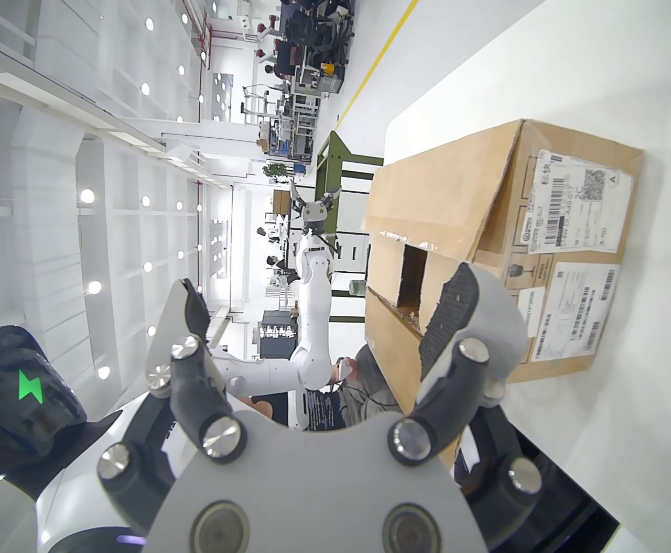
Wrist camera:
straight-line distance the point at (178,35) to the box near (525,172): 7.41 m
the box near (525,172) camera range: 0.18 m
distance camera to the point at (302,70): 3.74 m
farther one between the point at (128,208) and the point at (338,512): the point at (128,208)
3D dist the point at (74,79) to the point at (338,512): 5.14 m
